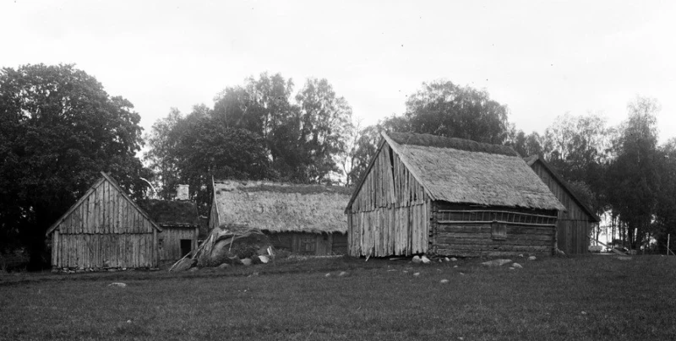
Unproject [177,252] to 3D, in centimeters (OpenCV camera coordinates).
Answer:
(-1109, 568, 4544)

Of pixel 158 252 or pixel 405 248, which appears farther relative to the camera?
pixel 158 252

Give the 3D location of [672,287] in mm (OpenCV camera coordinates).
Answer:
(9313, 3261, 18375)

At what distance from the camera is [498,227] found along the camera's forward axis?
32.8m

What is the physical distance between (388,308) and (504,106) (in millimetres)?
56320

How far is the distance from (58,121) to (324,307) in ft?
108

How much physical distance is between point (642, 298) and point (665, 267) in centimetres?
837

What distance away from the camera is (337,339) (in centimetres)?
1201

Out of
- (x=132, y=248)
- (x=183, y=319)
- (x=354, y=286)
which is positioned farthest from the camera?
(x=132, y=248)

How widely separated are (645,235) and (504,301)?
5472 centimetres

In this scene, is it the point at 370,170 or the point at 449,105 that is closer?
the point at 370,170

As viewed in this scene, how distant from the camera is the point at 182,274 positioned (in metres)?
29.7

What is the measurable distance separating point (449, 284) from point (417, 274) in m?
3.39

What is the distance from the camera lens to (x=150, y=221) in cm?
3881

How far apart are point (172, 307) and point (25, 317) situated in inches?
134

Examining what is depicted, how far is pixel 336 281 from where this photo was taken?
23344 millimetres

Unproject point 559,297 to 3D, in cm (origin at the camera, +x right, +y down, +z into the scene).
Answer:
(574, 329, 1708)

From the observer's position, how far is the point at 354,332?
12641mm

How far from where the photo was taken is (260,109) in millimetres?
71812

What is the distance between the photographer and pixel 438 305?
16.4 metres

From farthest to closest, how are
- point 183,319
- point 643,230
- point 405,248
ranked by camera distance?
1. point 643,230
2. point 405,248
3. point 183,319

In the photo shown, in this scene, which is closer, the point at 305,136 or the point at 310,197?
the point at 310,197

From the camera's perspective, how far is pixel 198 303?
58.3 feet
